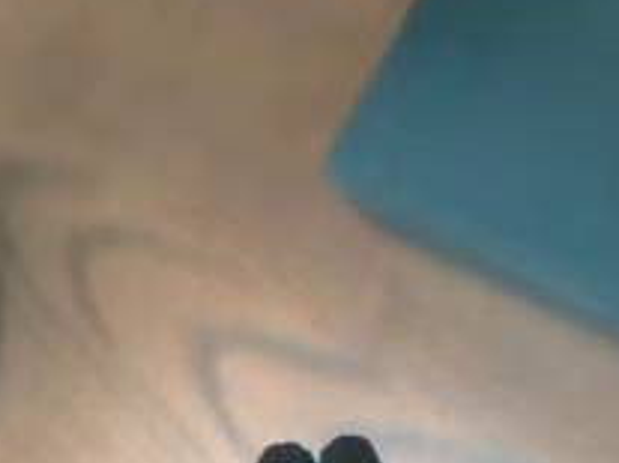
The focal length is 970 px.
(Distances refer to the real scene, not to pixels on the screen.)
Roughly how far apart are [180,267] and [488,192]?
0.685 feet

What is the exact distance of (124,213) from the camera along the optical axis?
1.874 ft

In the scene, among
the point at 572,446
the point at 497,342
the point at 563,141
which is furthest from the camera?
the point at 497,342

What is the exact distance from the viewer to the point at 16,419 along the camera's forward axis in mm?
554

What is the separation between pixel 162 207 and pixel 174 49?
10.6cm

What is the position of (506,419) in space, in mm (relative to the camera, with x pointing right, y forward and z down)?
(89, 447, 84)

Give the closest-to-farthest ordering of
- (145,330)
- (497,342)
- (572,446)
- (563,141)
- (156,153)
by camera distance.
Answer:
(563,141), (572,446), (497,342), (145,330), (156,153)

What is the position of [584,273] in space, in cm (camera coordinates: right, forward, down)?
(10.4, 37.0, 1.5)

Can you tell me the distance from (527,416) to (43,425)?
0.876ft

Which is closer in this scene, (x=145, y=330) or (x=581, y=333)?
(x=581, y=333)

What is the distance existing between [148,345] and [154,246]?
0.057 meters

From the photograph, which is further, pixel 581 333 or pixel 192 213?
pixel 192 213

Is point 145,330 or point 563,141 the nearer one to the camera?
point 563,141

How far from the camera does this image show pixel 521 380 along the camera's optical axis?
1.477ft

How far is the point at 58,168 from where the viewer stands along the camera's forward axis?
603 millimetres

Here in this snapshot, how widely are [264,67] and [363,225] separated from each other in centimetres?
12.3

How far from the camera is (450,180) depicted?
0.404 metres

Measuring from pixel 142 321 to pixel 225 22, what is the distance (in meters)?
0.188

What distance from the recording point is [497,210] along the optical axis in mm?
392

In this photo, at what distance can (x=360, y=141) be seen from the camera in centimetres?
42.8

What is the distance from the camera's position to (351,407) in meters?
0.478

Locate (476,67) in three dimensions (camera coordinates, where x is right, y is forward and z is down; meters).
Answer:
(0.072, 0.416, -0.071)

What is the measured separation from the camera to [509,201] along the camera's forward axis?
0.391m
